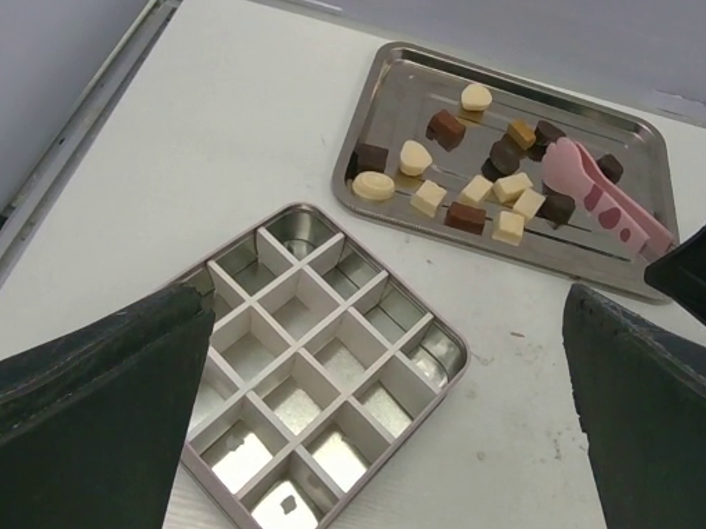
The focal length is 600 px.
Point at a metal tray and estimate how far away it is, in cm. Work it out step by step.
Location: (332, 341)
Endpoints: (189, 470), (379, 264)
Apparent size = √((379 - 189)² + (470 - 264)²) = 280 px
Real size ≈ 18.8 cm
Distance from the camera = focal length × real size / apparent size = 600 × 18.8 / 280 = 40.3 cm
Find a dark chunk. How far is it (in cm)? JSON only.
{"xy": [503, 152], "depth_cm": 60.5}
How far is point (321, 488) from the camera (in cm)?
36.7
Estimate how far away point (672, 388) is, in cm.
8.9
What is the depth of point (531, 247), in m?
0.559
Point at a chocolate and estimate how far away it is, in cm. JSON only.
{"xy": [445, 129], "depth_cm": 61.8}
